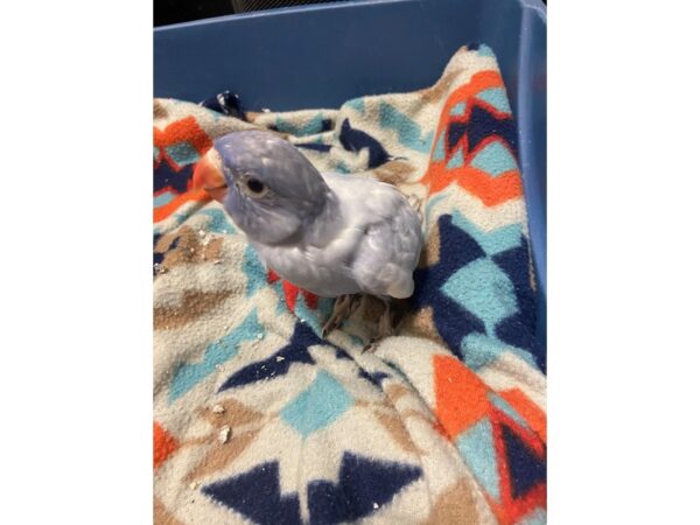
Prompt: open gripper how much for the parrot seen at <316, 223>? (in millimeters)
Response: 57mm

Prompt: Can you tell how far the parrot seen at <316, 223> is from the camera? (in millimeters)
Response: About 321mm.

